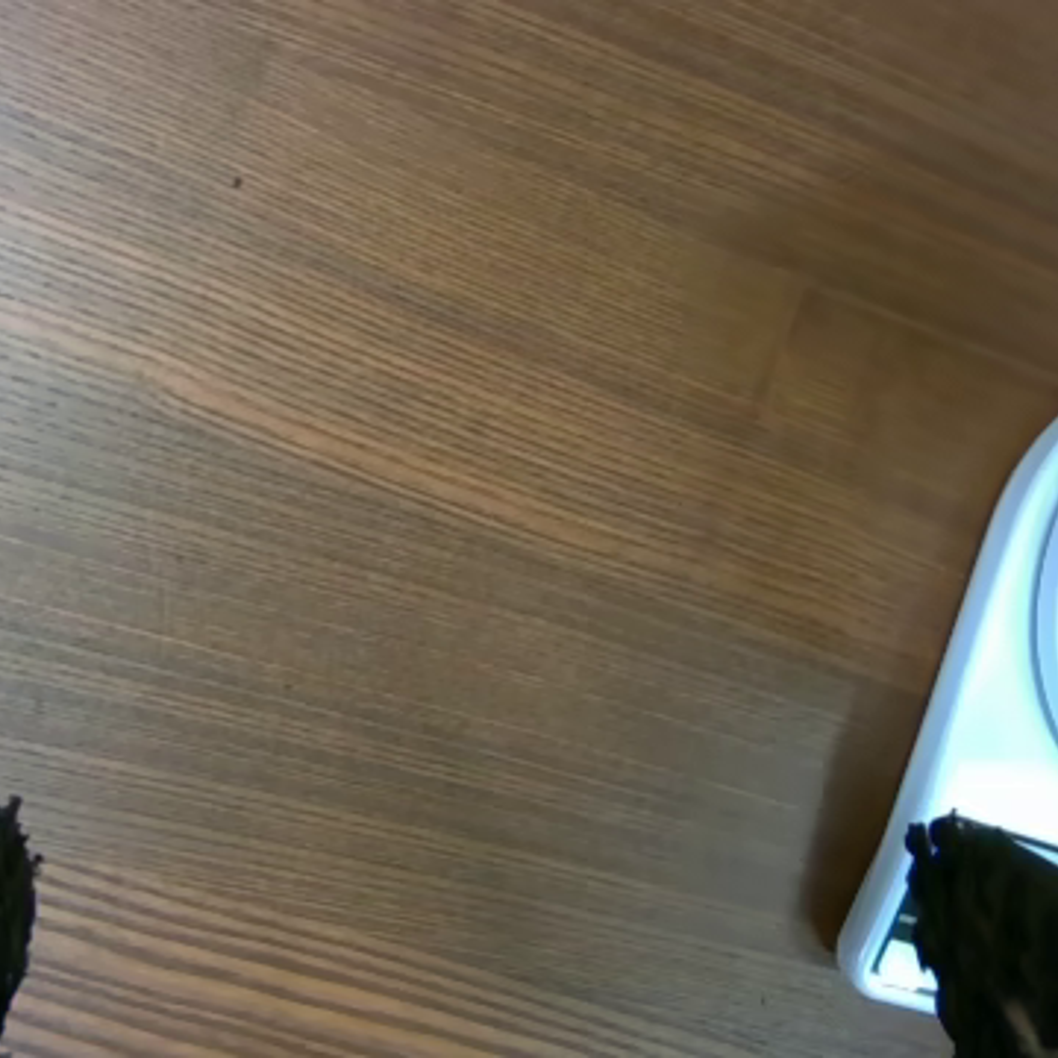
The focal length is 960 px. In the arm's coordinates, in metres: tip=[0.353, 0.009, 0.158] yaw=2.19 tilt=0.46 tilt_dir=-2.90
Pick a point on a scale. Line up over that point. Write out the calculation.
Scale: at (1033, 765)
Going straight down, the gripper lands at: (379, 635)
Gap right in the image ≈ 0.188 m
Gap up in the image ≈ -0.037 m
Image right, in the arm's axes = (cos(yaw), sin(yaw)) = (cos(2.19), sin(2.19)) = (-0.580, 0.814)
Image up, in the arm's axes = (-sin(yaw), cos(yaw)) = (-0.814, -0.580)
Move = gap right * image right + gap up * image up = 0.188 * (-0.580, 0.814) + (-0.037) * (-0.814, -0.580) = (-0.079, 0.174) m
New position = tip + move = (0.353, 0.009) + (-0.079, 0.174) = (0.274, 0.183) m
Distance to move = sqrt((-0.079)^2 + 0.174^2) = 0.191 m
Lined up before the move (within 0.02 m)? 0.191 >= 0.02, so no
